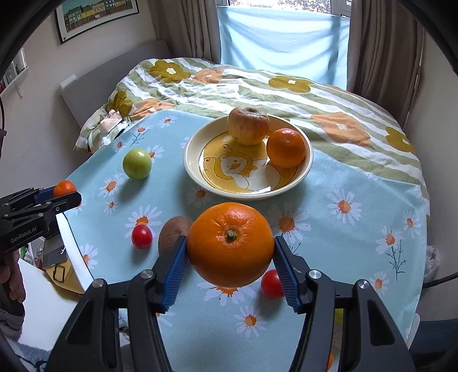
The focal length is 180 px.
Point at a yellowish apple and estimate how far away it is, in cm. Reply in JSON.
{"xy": [248, 126], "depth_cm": 25.2}
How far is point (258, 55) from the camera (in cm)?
115.8
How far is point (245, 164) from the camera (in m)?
0.275
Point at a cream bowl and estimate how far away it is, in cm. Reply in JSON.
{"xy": [246, 196], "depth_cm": 20.5}
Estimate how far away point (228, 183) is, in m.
0.257
